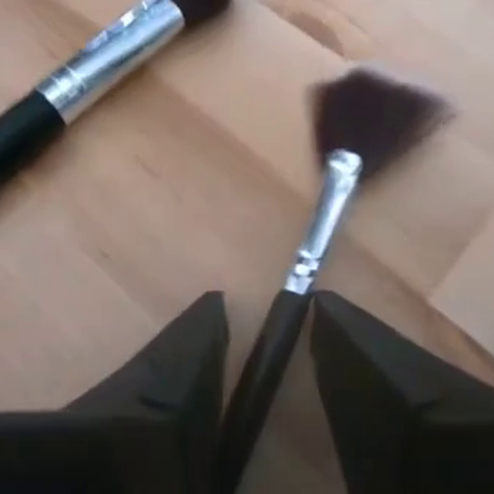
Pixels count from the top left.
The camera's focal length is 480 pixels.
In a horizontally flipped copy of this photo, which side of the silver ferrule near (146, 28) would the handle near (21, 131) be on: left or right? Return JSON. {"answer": "right"}
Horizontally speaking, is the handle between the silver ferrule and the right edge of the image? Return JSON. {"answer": "no"}
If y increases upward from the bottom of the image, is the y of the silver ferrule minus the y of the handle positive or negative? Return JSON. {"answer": "positive"}
